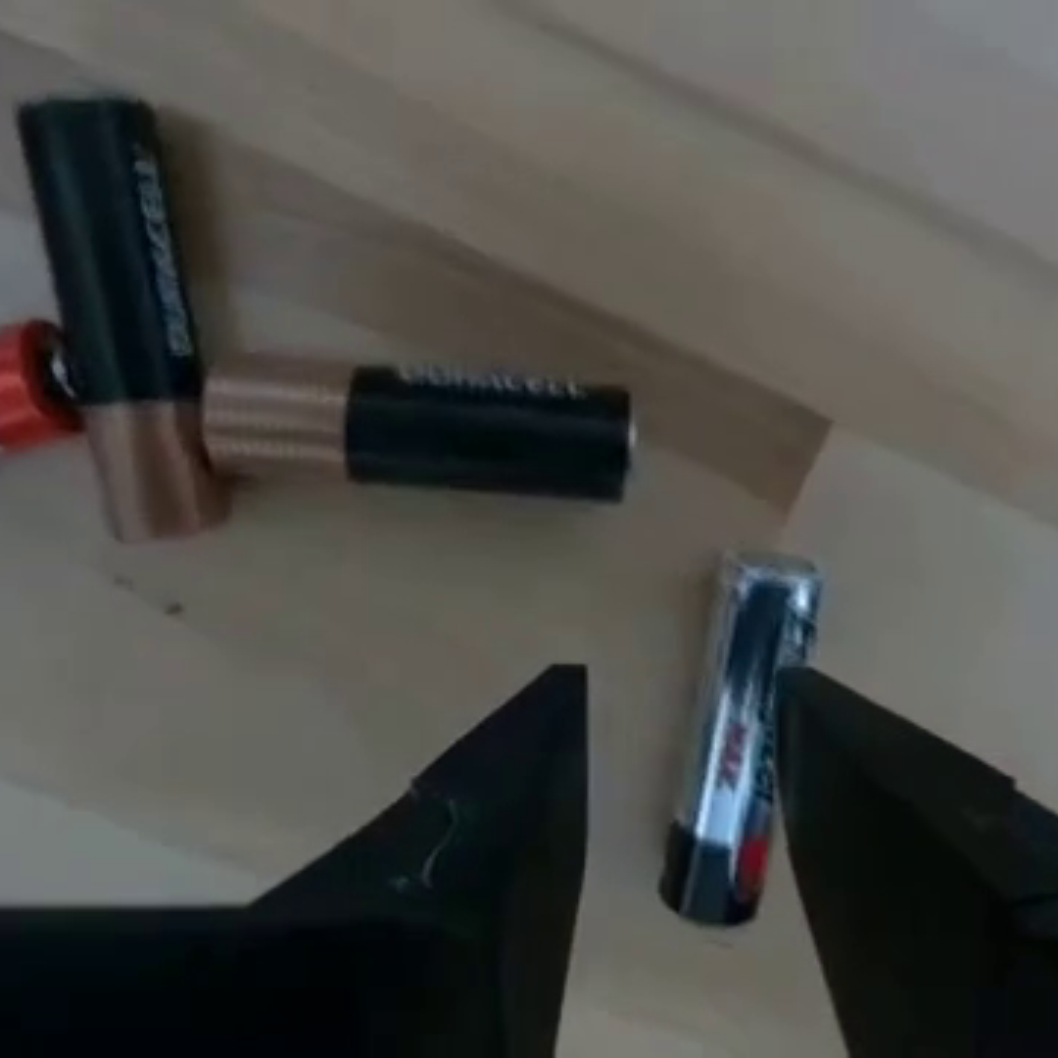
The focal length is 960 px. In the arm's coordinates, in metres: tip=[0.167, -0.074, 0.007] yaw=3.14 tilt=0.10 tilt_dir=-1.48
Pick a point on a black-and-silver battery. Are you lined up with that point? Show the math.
Black-and-silver battery: at (718, 847)
Spot straight below the gripper: (676, 641)
Error right in the picture ≈ 0.005 m
Error up in the picture ≈ -0.024 m
Picture right, in the arm's axes = (cos(yaw), sin(yaw)) = (cos(3.14), sin(3.14)) = (-1.000, 0.002)
Picture up, in the arm's axes = (-sin(yaw), cos(yaw)) = (-0.002, -1.000)
Move = error right × picture right + error up × picture up = 0.005 × (-1.000, 0.002) + (-0.024) × (-0.002, -1.000) = (-0.005, 0.024) m
New position = tip + move = (0.167, -0.074) + (-0.005, 0.024) = (0.162, -0.050) m
Length of the move = √((-0.005)² + 0.024²) = 0.025 m
Lined up (within 0.02 m)? 0.025 ≥ 0.02, so no
